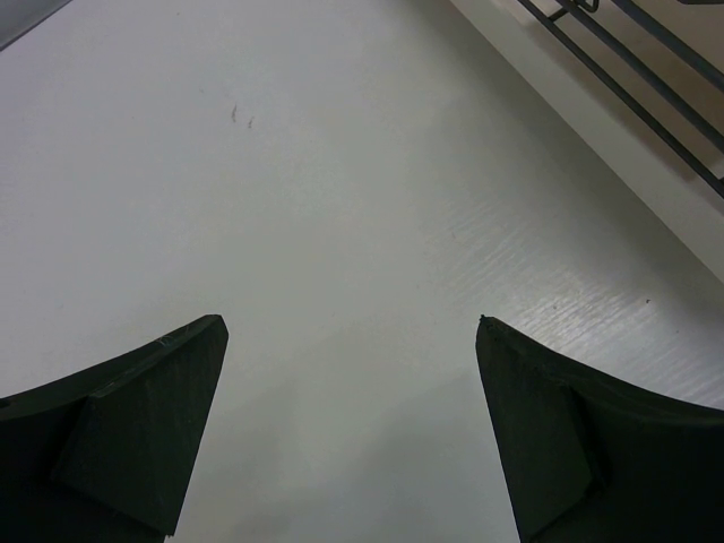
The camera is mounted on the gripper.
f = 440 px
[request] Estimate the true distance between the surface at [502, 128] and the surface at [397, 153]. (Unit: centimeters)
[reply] approx 6.3 centimeters
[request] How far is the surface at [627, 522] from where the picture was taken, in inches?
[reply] About 2.7 inches.
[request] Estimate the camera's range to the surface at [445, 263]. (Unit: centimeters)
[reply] The depth is 24.6 centimeters.
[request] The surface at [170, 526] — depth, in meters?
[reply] 0.110 meters or so.
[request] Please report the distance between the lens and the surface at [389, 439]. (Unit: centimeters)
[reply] The depth is 22.8 centimeters.
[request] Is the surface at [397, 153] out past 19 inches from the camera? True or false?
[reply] false
